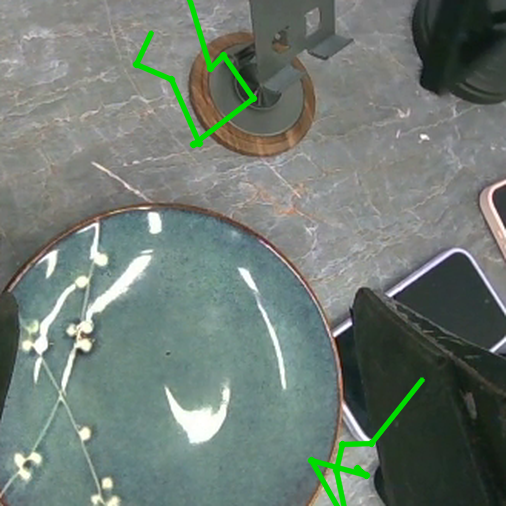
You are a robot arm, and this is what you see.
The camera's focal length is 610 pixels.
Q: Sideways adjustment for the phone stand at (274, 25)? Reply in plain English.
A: Looks like 4.9 centimetres to the right.
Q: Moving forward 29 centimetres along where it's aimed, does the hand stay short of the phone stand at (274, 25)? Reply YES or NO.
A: NO.
